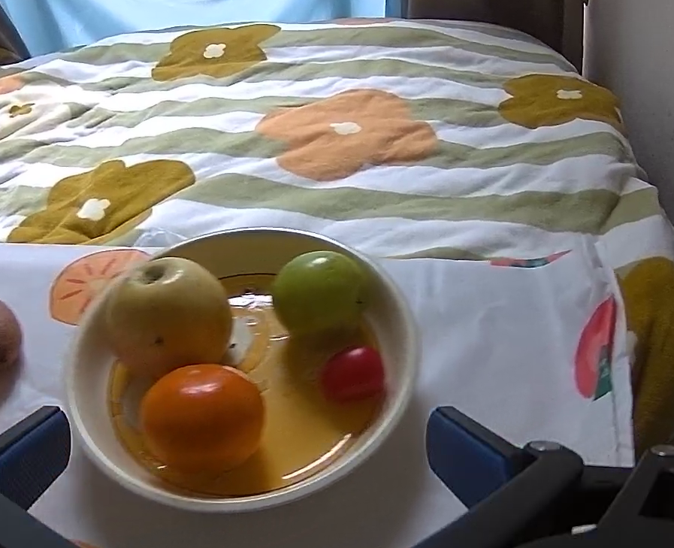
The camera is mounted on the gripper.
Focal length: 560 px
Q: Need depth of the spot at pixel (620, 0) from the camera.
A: 102.3 centimetres
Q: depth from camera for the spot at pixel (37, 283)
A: 39.2 centimetres
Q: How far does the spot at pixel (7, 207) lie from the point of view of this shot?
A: 81.7 centimetres
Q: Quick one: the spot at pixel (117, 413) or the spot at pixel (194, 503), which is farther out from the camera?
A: the spot at pixel (117, 413)
